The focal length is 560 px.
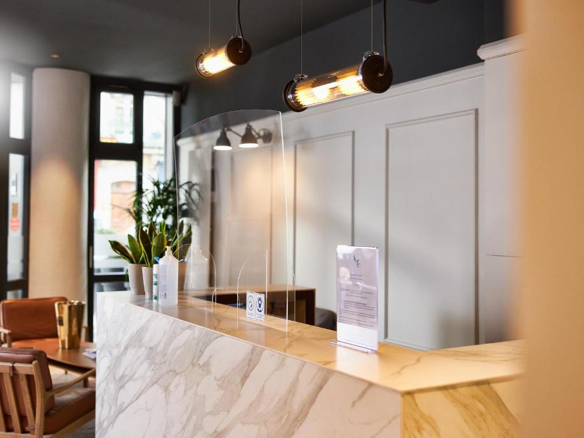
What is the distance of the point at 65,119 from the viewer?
6164 mm

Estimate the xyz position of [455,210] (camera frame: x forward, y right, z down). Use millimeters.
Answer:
(3437, 997, -51)

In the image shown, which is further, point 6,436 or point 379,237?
point 379,237

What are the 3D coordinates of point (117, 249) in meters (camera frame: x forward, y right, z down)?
(2.98, -0.92, 0.16)

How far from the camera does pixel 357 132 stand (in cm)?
418

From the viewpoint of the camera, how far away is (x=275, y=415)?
1465 mm

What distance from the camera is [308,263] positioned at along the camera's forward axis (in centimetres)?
472

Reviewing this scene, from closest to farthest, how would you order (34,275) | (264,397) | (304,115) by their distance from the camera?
(264,397)
(304,115)
(34,275)

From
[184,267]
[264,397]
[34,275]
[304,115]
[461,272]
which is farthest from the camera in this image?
[34,275]

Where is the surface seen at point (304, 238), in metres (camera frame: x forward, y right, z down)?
(4.77, 0.10, 0.16)

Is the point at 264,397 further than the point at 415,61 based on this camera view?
No

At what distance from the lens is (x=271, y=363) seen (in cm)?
150

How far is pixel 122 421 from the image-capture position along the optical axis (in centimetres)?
246

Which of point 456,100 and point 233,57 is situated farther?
point 456,100

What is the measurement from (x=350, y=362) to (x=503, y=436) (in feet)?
1.16

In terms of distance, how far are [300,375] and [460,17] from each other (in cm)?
279

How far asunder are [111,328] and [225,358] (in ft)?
3.74

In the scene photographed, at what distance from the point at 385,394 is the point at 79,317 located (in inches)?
149

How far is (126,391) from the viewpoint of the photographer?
2.45m

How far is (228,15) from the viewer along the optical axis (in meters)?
4.35

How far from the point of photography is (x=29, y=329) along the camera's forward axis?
15.6 feet

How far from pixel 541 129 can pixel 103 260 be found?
263 inches

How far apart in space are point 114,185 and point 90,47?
70.0 inches
